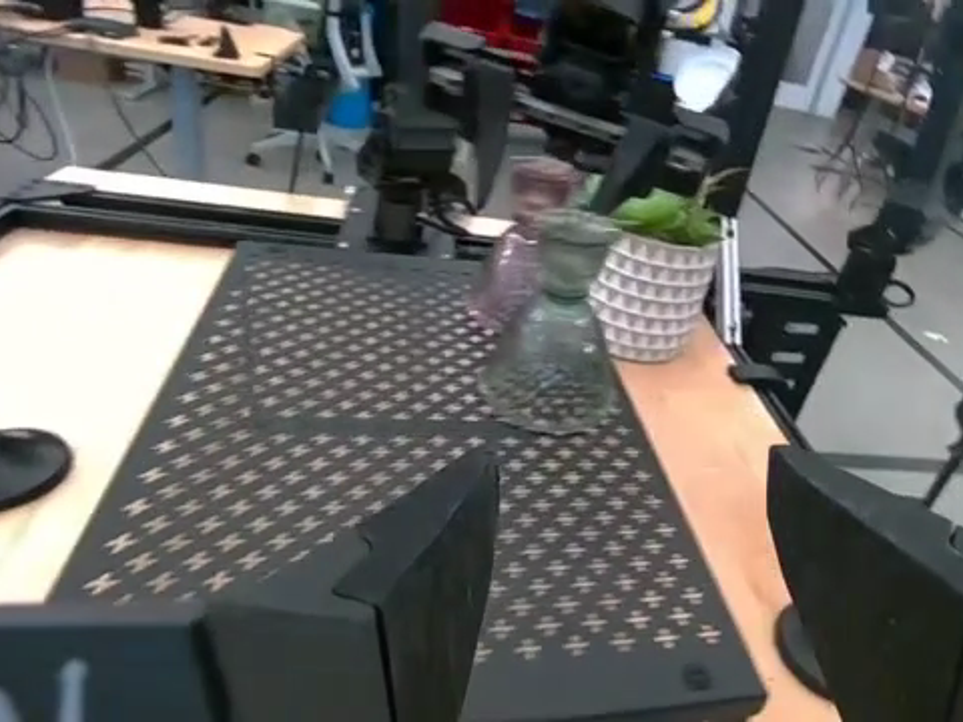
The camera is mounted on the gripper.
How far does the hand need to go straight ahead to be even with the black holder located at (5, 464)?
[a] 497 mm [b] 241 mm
[b] 241 mm
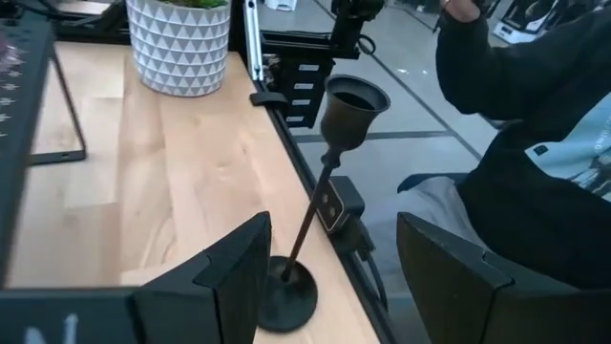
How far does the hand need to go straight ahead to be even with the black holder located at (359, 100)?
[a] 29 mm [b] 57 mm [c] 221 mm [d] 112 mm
[b] 57 mm
